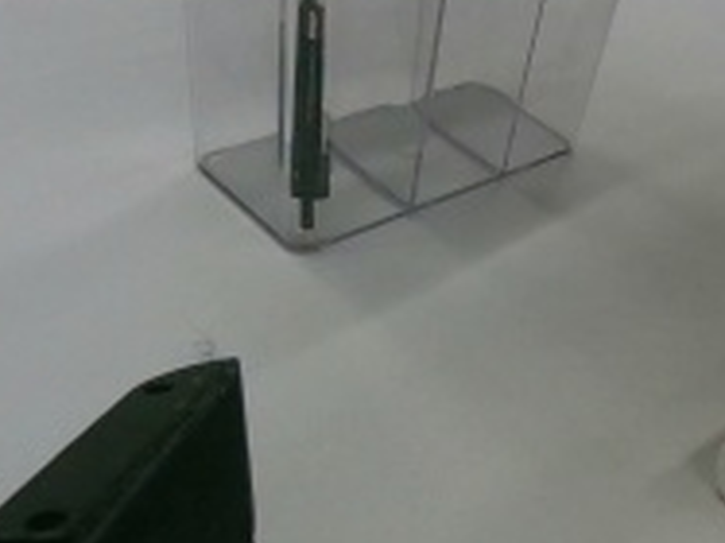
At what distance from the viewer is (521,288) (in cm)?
24.8

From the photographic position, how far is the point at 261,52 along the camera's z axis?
22.8 cm

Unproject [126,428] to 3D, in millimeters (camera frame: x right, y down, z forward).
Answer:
(-22, 15, 82)

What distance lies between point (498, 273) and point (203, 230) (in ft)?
0.285

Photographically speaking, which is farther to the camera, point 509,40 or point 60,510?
point 509,40

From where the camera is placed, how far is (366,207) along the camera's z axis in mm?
255

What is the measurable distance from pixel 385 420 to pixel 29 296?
9.6cm

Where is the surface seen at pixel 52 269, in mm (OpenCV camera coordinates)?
(-80, 0, 238)

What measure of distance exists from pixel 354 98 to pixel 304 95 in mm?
13

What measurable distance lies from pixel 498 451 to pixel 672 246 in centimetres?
11.5

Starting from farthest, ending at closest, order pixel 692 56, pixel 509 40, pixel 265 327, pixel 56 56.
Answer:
1. pixel 692 56
2. pixel 56 56
3. pixel 509 40
4. pixel 265 327

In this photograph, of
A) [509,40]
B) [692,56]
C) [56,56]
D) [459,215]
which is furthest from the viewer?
[692,56]

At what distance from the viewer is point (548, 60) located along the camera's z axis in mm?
270

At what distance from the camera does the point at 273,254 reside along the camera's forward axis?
251 millimetres

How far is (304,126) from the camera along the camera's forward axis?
0.748ft

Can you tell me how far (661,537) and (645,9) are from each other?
0.337 m

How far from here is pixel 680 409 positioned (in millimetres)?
213

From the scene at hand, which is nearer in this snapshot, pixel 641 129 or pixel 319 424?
pixel 319 424

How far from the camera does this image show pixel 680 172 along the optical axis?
31.0 cm

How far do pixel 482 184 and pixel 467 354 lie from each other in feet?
0.276

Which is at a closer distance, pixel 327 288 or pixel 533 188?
pixel 327 288

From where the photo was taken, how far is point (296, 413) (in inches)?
8.02

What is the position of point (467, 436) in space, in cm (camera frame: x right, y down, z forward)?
(2.6, 4.0, 20.1)
